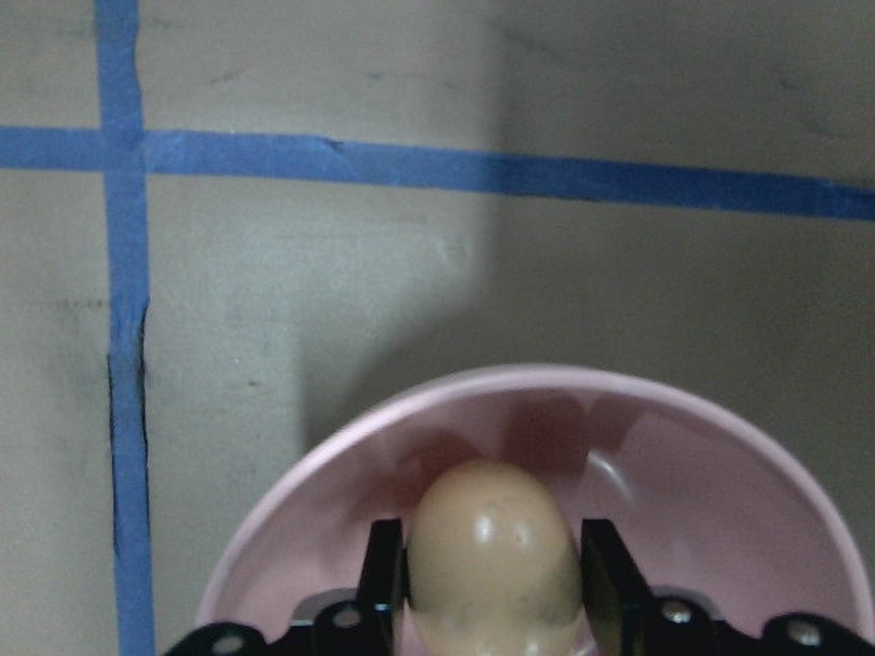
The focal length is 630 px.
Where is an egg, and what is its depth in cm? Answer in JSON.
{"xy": [494, 566], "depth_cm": 13.3}
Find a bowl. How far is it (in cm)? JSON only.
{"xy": [721, 518], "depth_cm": 15.0}
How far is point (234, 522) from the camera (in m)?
0.173
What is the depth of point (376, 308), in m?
0.162
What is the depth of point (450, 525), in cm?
13.7
